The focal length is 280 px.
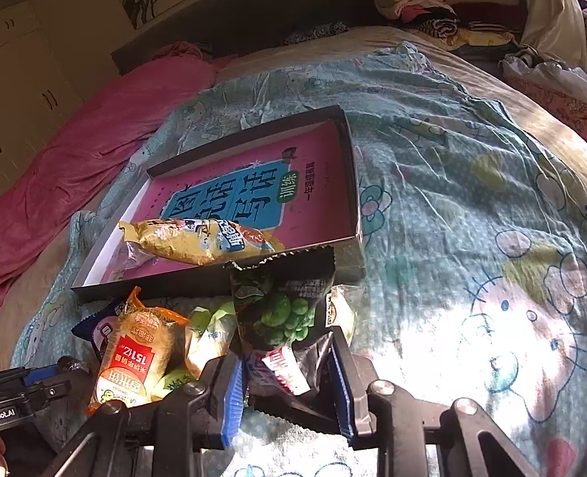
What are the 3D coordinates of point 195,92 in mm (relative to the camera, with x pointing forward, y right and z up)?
(904, -356, 549)

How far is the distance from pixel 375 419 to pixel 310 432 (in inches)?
3.17

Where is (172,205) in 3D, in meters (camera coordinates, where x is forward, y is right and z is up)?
(0.333, -0.152, 0.044)

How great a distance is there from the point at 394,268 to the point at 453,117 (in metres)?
0.217

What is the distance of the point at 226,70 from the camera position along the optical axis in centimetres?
128.4

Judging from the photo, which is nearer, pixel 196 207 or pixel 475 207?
pixel 475 207

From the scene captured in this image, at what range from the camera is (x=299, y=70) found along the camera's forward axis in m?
0.548

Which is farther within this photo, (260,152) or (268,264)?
(260,152)

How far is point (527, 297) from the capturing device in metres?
0.129

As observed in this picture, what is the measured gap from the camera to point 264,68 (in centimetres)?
89.1

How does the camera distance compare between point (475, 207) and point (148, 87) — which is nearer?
point (475, 207)

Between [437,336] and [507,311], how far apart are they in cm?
5.0

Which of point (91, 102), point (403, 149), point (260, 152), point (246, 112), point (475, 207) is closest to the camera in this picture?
point (475, 207)

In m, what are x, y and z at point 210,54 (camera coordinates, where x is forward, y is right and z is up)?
(1.705, -0.604, 1.376)

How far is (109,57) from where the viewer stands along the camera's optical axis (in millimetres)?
1736

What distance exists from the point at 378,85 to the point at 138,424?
0.536m

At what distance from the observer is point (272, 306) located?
9.3 centimetres

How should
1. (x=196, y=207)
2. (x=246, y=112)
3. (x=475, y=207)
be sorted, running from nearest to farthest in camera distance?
1. (x=475, y=207)
2. (x=196, y=207)
3. (x=246, y=112)

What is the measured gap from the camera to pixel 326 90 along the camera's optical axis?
0.485 m

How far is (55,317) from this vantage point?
27.0 cm

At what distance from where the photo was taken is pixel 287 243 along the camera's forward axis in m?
0.214

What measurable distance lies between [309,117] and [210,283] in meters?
0.236
